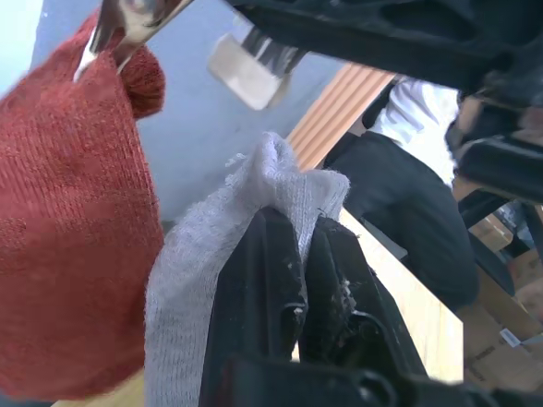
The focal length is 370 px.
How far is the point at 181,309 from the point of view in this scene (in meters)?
0.098

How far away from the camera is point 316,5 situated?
0.065 metres

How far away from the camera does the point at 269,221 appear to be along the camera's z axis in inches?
3.25

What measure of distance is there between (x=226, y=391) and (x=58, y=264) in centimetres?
8.6

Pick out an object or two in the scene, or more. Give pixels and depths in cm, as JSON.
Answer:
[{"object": "clipped red sock", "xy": [51, 232], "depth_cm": 10.3}, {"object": "light grey sock", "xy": [208, 259], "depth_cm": 10.1}]

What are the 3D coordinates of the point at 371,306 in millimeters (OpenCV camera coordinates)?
(18, 18, 65)

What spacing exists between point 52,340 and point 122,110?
0.093 m

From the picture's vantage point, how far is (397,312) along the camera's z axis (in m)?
0.069

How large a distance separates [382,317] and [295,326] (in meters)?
0.015

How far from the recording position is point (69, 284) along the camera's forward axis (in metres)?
0.116

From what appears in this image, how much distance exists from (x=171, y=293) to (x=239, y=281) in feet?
0.128

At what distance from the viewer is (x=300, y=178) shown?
95 millimetres

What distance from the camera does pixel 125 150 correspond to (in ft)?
0.328

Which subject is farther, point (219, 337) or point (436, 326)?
point (436, 326)

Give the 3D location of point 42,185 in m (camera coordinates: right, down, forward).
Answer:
(-0.063, -0.005, 0.097)

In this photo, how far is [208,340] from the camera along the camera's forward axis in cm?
6.5

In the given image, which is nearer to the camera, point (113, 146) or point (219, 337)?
point (219, 337)

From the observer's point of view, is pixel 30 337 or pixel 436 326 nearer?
pixel 30 337
